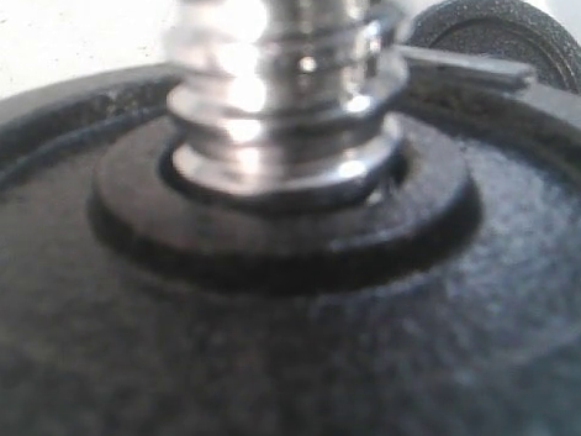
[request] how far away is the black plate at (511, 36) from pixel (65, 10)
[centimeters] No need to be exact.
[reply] 17 cm.
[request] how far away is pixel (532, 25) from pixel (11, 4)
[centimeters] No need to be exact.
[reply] 20 cm.
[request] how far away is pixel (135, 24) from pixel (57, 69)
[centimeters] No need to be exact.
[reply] 3 cm.
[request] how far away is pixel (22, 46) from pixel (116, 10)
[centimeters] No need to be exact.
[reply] 4 cm.
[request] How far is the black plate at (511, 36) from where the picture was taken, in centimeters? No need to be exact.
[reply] 24 cm.
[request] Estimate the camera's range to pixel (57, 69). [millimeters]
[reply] 216 mm.
